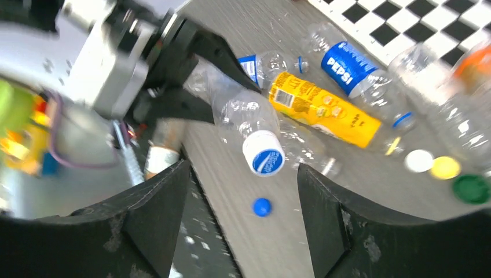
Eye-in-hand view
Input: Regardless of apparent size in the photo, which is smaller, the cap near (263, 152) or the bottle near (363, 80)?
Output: the cap
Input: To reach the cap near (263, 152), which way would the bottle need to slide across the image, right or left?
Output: left
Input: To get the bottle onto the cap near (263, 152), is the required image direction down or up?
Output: down
